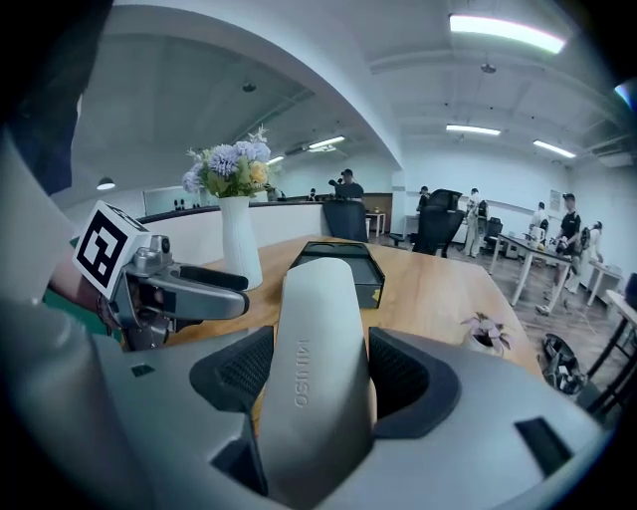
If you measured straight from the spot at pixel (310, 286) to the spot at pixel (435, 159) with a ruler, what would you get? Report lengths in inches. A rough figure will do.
213 inches
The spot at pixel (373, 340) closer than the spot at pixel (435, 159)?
yep
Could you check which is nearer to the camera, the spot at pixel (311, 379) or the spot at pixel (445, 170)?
the spot at pixel (311, 379)
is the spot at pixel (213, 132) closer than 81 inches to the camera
nope
